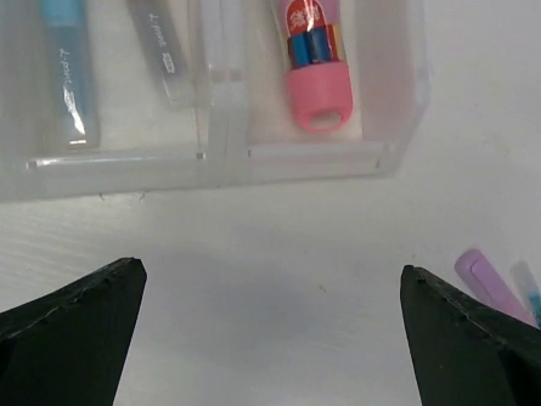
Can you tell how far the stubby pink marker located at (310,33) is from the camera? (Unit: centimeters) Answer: Approximately 30.3 cm.
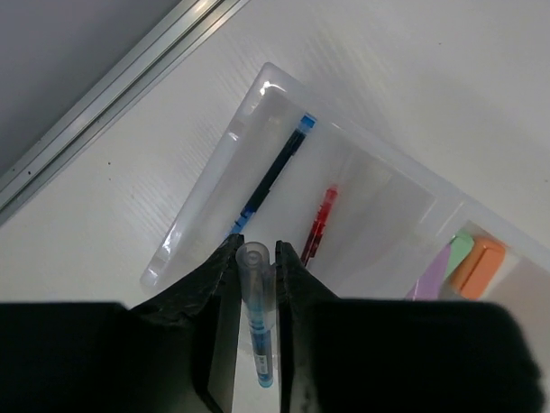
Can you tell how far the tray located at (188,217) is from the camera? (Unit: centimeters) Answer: Approximately 19.1 cm.
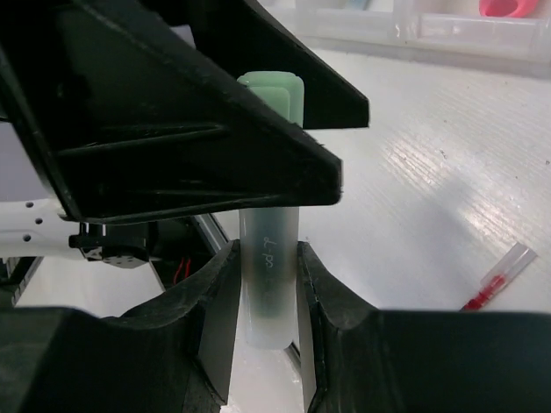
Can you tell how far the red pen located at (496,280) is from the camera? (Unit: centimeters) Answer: Approximately 26.5 cm.
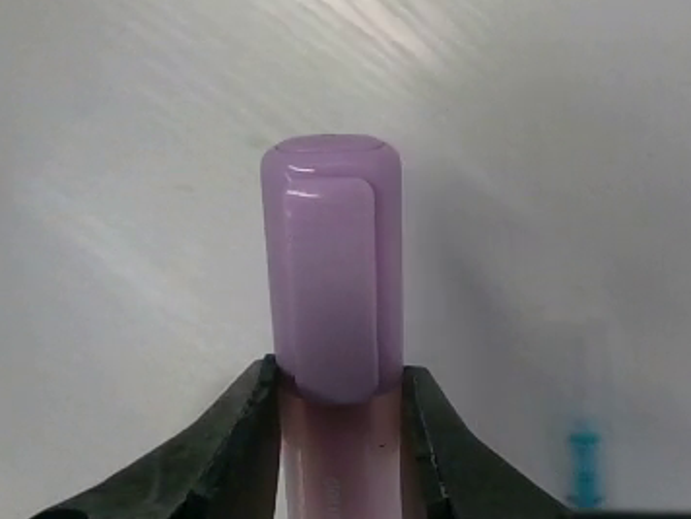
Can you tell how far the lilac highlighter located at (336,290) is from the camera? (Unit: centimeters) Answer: Approximately 12.5 cm.
